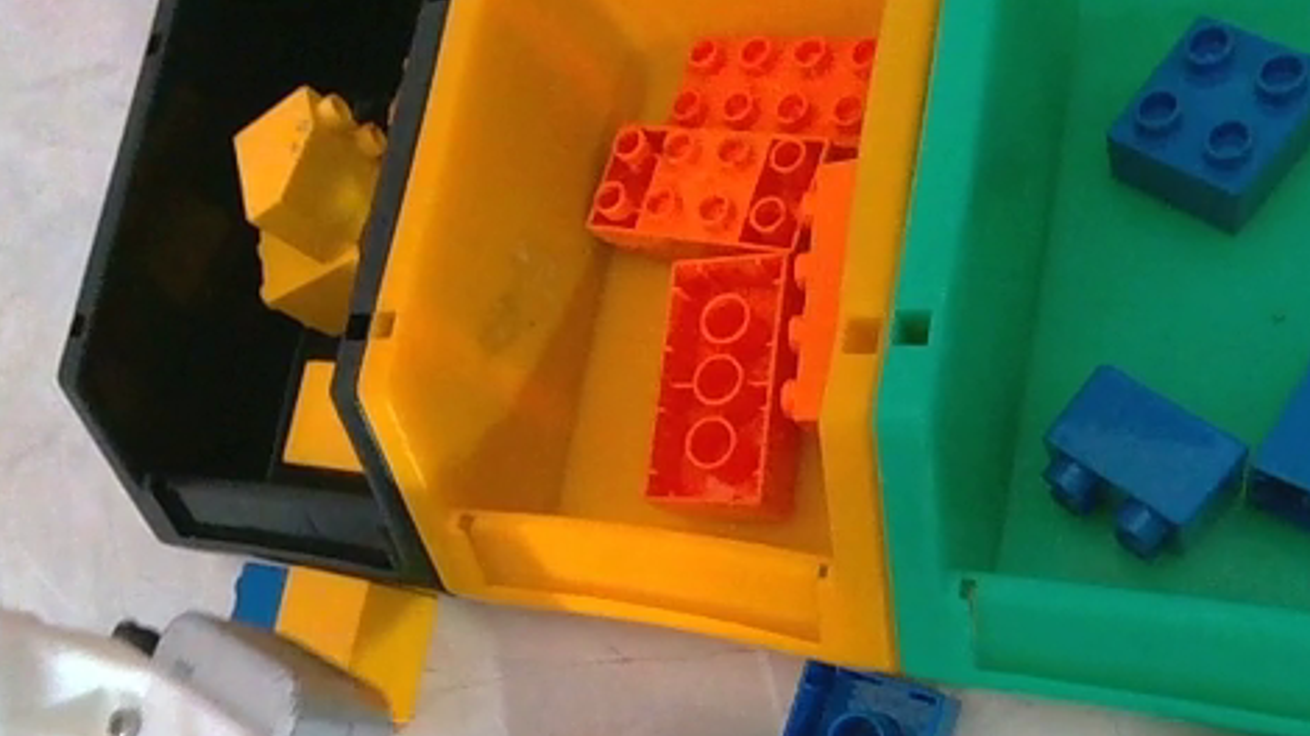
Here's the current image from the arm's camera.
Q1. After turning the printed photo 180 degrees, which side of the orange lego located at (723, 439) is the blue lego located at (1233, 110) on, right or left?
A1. left

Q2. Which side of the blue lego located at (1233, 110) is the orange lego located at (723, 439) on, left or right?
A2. left

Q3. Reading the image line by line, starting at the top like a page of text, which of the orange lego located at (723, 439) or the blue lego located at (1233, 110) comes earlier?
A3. the blue lego

